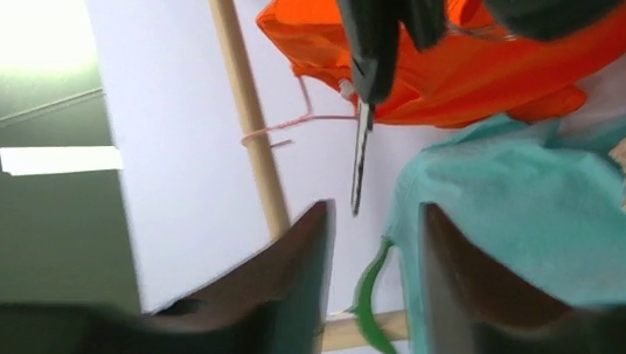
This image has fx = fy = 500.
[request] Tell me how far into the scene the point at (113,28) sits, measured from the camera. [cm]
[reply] ~91.7 cm
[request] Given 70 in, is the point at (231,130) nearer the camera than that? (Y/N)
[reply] Y
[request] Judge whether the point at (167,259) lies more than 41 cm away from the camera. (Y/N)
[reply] Y
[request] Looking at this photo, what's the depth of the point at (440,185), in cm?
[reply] ~63.5 cm
